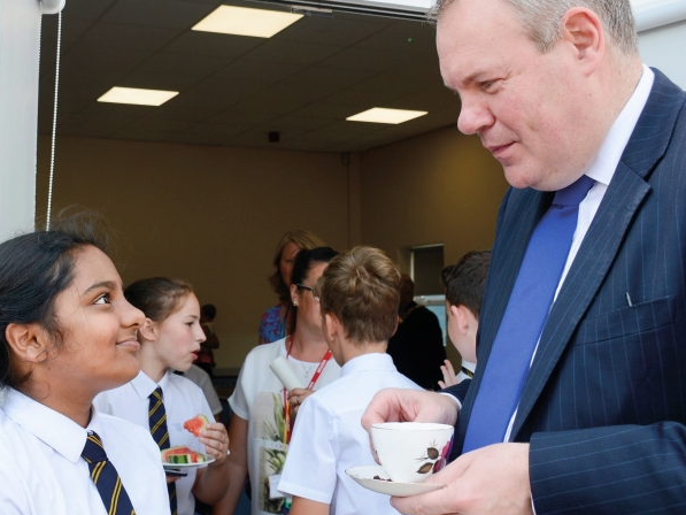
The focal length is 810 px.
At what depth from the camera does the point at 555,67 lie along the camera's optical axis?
107cm

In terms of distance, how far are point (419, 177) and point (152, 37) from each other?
15.8ft

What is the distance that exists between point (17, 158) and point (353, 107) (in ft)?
24.1

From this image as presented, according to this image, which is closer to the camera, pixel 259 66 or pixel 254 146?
pixel 259 66

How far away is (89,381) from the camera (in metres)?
1.58

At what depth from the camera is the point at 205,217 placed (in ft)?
37.2

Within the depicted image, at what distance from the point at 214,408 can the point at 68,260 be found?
2298mm

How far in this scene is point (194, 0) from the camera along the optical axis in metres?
5.79

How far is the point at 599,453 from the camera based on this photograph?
2.95 feet

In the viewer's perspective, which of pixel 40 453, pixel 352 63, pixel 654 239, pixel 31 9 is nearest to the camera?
pixel 654 239

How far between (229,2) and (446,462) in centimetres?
511

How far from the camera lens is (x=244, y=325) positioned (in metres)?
11.5

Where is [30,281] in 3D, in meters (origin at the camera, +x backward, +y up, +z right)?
(-1.58, -0.05, -0.60)

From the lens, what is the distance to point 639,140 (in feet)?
3.46

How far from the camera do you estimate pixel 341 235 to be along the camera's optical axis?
12.0m

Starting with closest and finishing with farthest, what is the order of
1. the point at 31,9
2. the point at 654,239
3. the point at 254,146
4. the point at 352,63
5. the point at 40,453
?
the point at 654,239 → the point at 40,453 → the point at 31,9 → the point at 352,63 → the point at 254,146

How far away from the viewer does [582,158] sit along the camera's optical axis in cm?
111

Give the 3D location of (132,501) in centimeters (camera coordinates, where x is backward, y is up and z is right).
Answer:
(-159, -47, -41)

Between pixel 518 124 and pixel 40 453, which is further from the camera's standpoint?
pixel 40 453

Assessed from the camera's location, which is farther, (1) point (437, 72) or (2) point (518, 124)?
(1) point (437, 72)

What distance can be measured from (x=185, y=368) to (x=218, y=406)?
3.61 ft

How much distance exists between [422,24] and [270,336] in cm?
280

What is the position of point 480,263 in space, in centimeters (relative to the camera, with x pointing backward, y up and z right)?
(-283, -2, 48)
